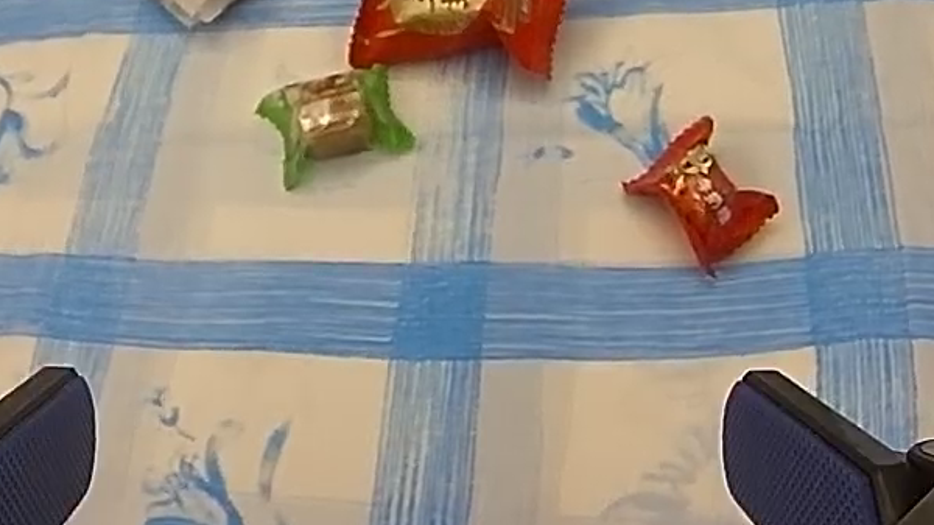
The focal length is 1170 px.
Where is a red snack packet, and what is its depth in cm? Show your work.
Position in the image: (719, 221)
Edges: (664, 151), (748, 241)
Span in pixels = √((748 - 664)² + (241 - 151)²) = 123 px
True span ≈ 3.4 cm
Distance from the camera = focal length × true span / span in pixels = 1170 × 3.4 / 123 = 32.3 cm
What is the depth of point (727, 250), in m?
0.302
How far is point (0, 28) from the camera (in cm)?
42.4
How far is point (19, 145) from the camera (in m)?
0.385
